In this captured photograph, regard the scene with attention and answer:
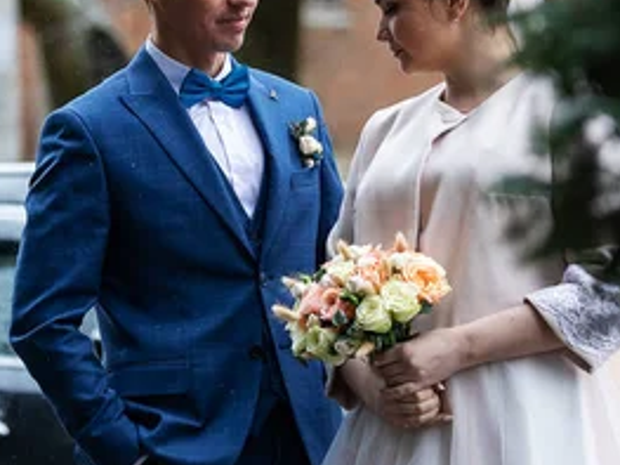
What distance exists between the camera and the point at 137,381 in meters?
7.49

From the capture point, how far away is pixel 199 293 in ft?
24.7

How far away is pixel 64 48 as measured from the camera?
21.9 metres

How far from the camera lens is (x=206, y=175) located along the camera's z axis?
24.8ft

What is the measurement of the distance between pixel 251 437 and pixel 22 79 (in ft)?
108

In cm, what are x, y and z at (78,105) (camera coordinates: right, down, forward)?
(-46, -25, 768)

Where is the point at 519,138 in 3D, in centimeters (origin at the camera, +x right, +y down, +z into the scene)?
(38, -17, 700)

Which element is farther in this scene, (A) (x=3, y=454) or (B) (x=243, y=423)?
(A) (x=3, y=454)

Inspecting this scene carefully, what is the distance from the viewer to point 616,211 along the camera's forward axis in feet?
11.2

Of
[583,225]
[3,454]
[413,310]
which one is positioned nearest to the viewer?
[583,225]

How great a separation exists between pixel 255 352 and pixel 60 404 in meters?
0.40

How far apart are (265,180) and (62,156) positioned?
43 cm

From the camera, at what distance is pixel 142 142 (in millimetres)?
7589

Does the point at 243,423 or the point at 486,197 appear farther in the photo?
the point at 243,423

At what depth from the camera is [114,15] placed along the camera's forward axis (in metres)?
35.8

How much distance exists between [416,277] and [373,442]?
0.46m

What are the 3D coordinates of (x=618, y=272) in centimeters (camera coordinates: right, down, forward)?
(28, 4, 356)

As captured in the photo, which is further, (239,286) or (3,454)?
(3,454)

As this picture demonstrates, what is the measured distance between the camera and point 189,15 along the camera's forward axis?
7.71 m

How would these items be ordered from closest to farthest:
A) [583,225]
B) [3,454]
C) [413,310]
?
1. [583,225]
2. [413,310]
3. [3,454]

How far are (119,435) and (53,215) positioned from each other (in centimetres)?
46

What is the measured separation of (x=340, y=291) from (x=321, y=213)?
0.98 m

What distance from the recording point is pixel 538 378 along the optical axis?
23.0 feet
